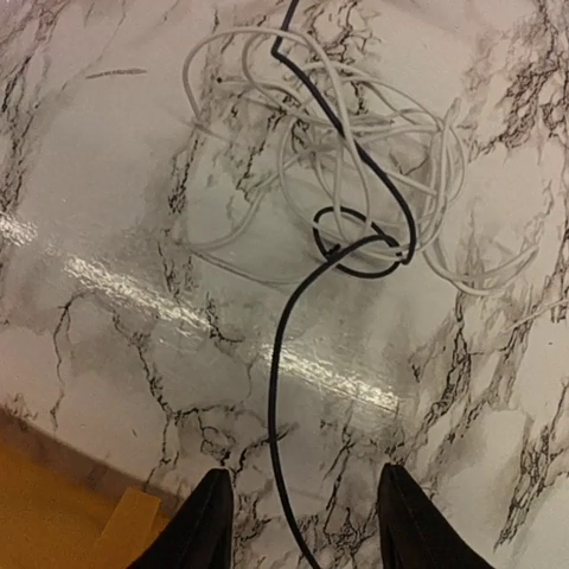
How far vertically does the yellow bin @ (17, 498) sit from the gripper's forward line, in the gripper's own frame?
Down 27 mm
Should you shift left or right to be lined up with the yellow bin @ (17, 498)?
Left
